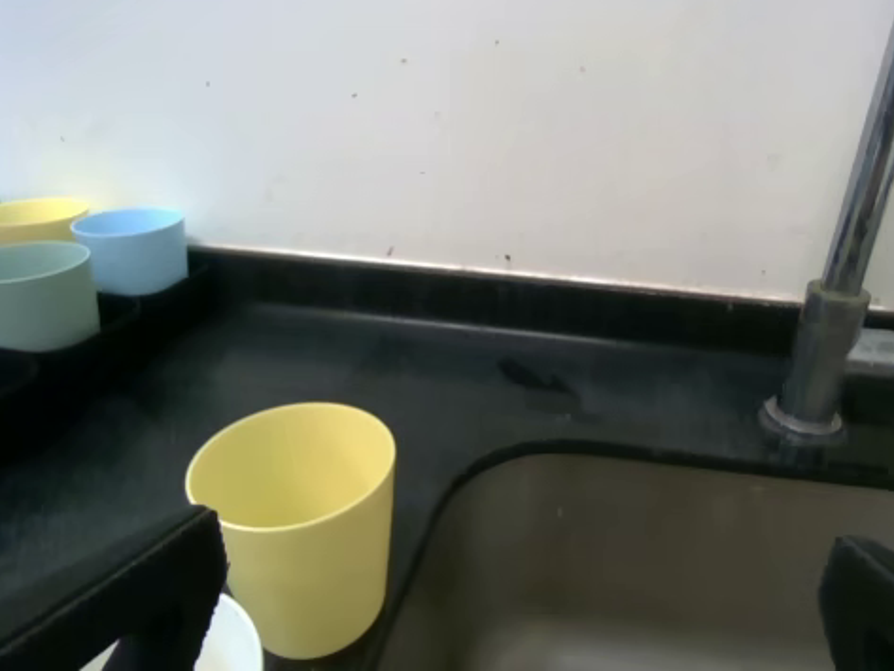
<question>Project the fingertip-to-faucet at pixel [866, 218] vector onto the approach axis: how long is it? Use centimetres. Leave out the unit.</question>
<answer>27.7</answer>
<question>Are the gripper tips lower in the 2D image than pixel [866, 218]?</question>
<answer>yes</answer>
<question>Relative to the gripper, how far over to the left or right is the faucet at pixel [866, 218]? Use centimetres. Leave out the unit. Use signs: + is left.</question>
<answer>-19.2</answer>
